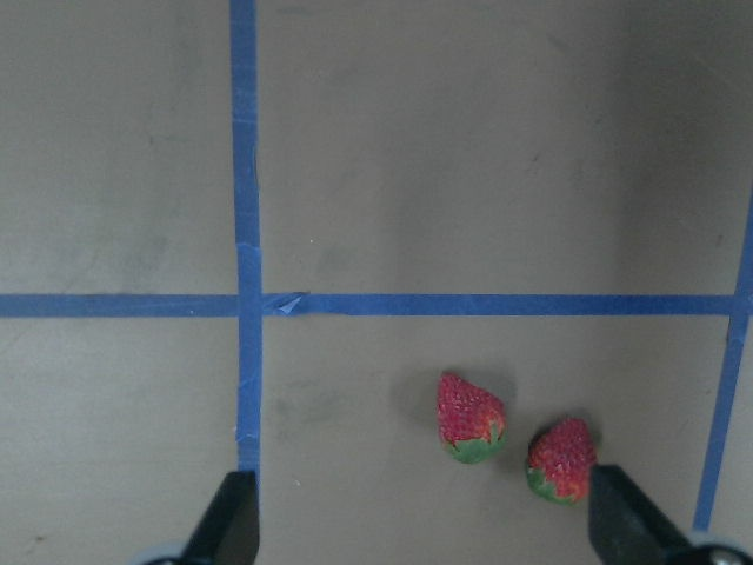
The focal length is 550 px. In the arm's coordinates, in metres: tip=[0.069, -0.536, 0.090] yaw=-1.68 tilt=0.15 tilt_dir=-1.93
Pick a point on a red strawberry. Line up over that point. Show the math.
Red strawberry: pixel (468, 412)
Where the gripper would land: (379, 385)
Error right in the image ≈ 0.034 m
Error up in the image ≈ -0.006 m
Image right, in the arm's axes = (cos(yaw), sin(yaw)) = (cos(-1.68), sin(-1.68)) = (-0.109, -0.994)
Image up, in the arm's axes = (-sin(yaw), cos(yaw)) = (0.994, -0.109)
Move = error right · image right + error up · image up = 0.034 · (-0.109, -0.994) + (-0.006) · (0.994, -0.109) = (-0.010, -0.033) m
Goal = tip + move = (0.069, -0.536) + (-0.010, -0.033) = (0.059, -0.569) m
Distance to move = √((-0.010)² + (-0.033)²) = 0.034 m
Lined up to begin with (within 0.02 m)? 0.034 ≥ 0.02, so no
